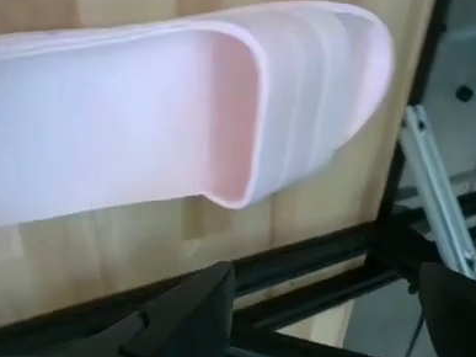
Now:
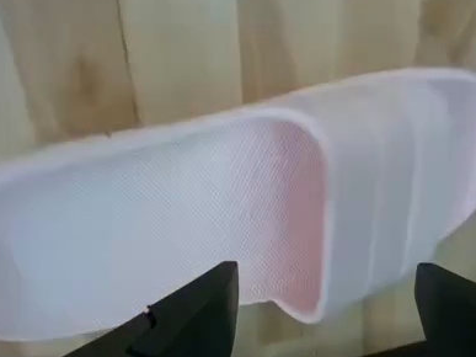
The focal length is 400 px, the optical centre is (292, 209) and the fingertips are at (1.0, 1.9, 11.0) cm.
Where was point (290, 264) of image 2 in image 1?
[221, 159]
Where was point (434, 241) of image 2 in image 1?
[332, 148]
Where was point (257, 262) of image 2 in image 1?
[191, 158]
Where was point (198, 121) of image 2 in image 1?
[143, 27]
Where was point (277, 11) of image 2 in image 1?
out of view
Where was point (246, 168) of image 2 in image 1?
[186, 73]
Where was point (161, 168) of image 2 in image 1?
[108, 67]
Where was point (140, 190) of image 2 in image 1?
[86, 86]
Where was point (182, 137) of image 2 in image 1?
[129, 40]
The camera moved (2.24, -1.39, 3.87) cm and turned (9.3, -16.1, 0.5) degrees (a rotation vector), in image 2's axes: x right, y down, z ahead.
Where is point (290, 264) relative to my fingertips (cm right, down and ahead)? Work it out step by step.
Match in image 1: (221, 159)
Lens distortion: small
With the camera's turn undone = (221, 159) rotated by (-9.3, 16.1, -0.5) degrees = (334, 225)
Shift in x = 334 - 290 = 44 px
Pixels from centre = 334 - 292 = 42 px
Depth = (focal length * move right - pixels from centre * move ahead) / shift = (400 * 2.24 - 42 * 3.87) / 44 = (896 - 162.54) / 44 = 733.46 / 44 = 16.7 cm
Right of the camera = (x - centre x) * depth / focal length = (290 - 292) * 16.7 / 400 = -0.1 cm
Down from the camera = (y - centre y) * depth / focal length = (264 - 209) * 16.7 / 400 = 2.3 cm
Offset = (right, down, depth) - fingertips = (-0.1, 2.3, 16.7) - (1.0, 1.9, 11.0) = (-1.1, 0.4, 5.7) cm
Between the fingers? no
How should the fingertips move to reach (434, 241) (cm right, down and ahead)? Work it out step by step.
Match in image 1: (332, 148)
Lens distortion: small
With the camera's turn undone = (332, 148) rotated by (-9.3, 16.1, -0.5) degrees = (451, 211)
Shift in y = 211 - 241 = -30 px
Pixels from centre = 211 - 209 = 2 px
Depth = (focal length * move down - pixels from centre * move ahead) / shift = (400 * (-1.39) - 2 * 3.87) / (-30) = (-556 - 7.74) / (-30) = -563.74 / (-30) = 18.8 cm
Right of the camera = (x - centre x) * depth / focal length = (434 - 292) * 18.8 / 400 = 6.7 cm
Down from the camera = (y - centre y) * depth / focal length = (241 - 209) * 18.8 / 400 = 1.5 cm
Offset = (right, down, depth) - fingertips = (6.7, 1.5, 18.8) - (1.0, 1.9, 11.0) = (5.7, -0.4, 7.8) cm
Between the fingers? no
